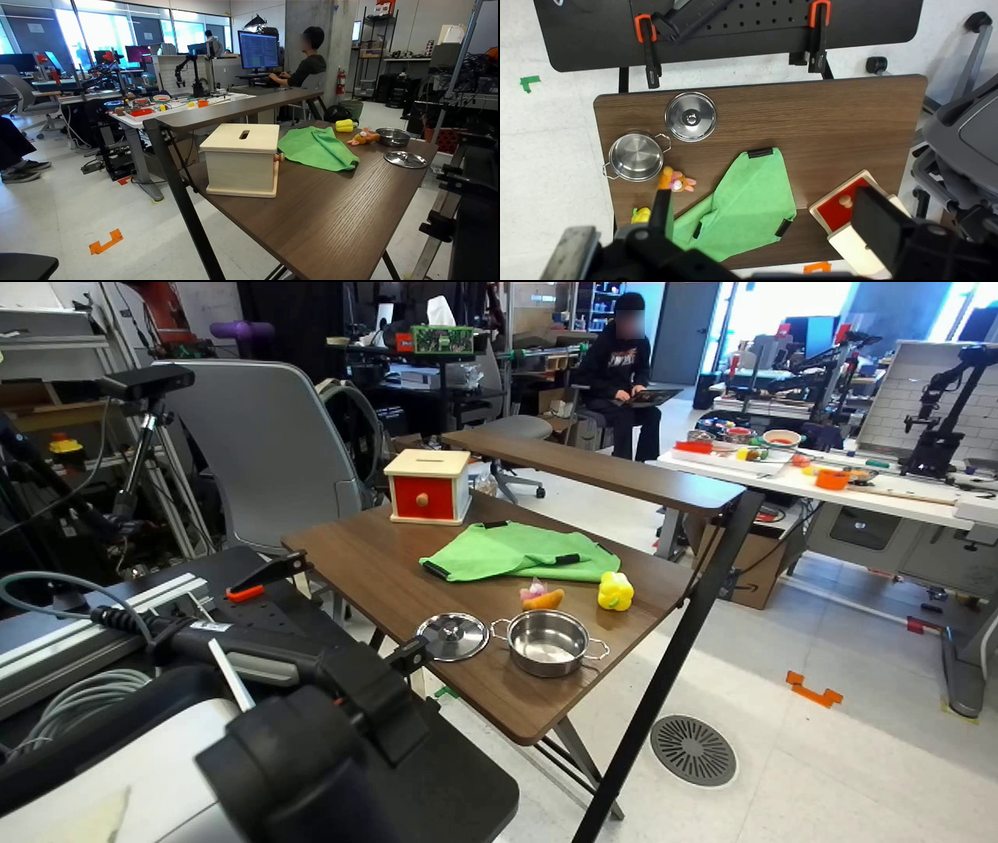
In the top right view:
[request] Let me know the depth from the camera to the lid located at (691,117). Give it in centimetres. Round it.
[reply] 65 centimetres.
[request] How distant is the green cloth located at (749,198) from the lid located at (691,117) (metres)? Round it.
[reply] 0.23 metres.
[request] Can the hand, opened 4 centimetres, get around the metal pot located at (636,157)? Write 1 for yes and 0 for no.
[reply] 0
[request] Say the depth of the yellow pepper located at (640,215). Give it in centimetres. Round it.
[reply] 73 centimetres.
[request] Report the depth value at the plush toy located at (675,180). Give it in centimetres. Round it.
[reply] 69 centimetres.
